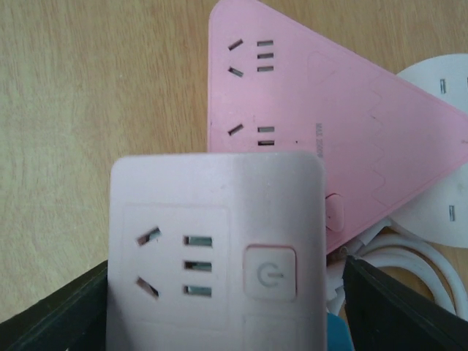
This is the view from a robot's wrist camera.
(1) How far must the fingertips go to be at the pink triangular socket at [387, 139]? Roughly is fine. Answer in a sentence.
Solution: Distance is 0.09 metres.
